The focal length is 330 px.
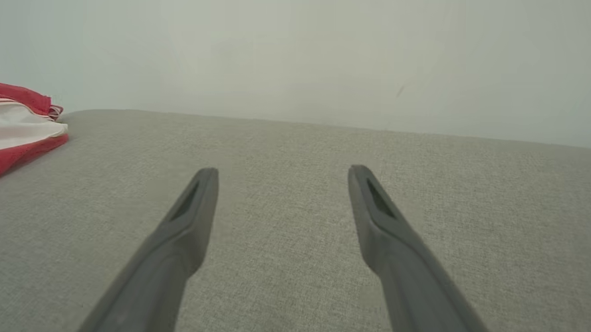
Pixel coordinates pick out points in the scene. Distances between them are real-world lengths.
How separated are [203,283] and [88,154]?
260 millimetres

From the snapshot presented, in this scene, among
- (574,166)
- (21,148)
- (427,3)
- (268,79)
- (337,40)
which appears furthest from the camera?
(268,79)

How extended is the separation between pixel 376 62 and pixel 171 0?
36.5 centimetres

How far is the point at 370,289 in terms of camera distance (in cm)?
17.6

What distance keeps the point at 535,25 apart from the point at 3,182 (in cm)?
62.9

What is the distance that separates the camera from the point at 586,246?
0.608ft

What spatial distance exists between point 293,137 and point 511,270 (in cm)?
23.7

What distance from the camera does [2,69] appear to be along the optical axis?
2.711 feet

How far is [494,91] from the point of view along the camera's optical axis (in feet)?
1.42

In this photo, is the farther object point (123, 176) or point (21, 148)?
point (21, 148)

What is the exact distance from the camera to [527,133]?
1.442 feet

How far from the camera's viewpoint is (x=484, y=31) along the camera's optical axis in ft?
1.33

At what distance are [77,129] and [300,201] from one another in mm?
377

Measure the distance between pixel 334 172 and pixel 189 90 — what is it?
0.45 meters

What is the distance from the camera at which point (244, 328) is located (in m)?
0.17

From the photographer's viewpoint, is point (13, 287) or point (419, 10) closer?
point (13, 287)

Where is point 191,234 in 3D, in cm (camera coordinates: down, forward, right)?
(1.8, 8.2, -2.7)

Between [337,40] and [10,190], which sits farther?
[337,40]

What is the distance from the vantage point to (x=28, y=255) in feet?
0.75

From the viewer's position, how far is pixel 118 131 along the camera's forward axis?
1.363 ft

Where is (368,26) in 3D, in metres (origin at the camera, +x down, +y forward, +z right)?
(-0.197, 0.455, 0.103)

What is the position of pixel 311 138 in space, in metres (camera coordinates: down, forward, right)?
(-0.030, 0.351, 0.018)

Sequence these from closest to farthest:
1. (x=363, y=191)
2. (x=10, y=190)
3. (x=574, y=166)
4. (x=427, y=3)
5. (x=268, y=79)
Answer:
(x=363, y=191) → (x=574, y=166) → (x=10, y=190) → (x=427, y=3) → (x=268, y=79)
